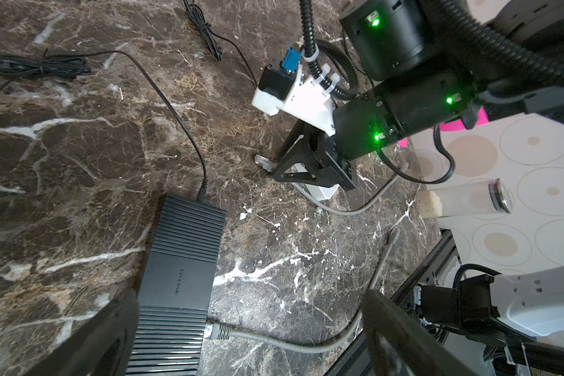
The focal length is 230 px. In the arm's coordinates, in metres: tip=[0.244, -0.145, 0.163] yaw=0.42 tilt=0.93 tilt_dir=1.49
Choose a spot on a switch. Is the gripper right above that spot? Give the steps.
Switch: at (181, 268)
Where the gripper would land: (165, 276)
Error right in the picture: about 0.014 m
Error up in the picture: about 0.006 m
Picture right, in the arm's axes = (cos(yaw), sin(yaw)) = (cos(0.42), sin(0.42)) = (0.913, 0.408)
Picture up, in the arm's axes = (-sin(yaw), cos(yaw)) = (-0.408, 0.913)
Move = error right * picture right + error up * picture up = 0.014 * (0.913, 0.408) + 0.006 * (-0.408, 0.913) = (0.010, 0.011) m
Goal = tip + move = (0.244, -0.145) + (0.010, 0.011) = (0.254, -0.134) m
Distance to move = sqrt(0.010^2 + 0.011^2) = 0.015 m
Lined up (within 0.02 m)? 0.015 < 0.02, so yes
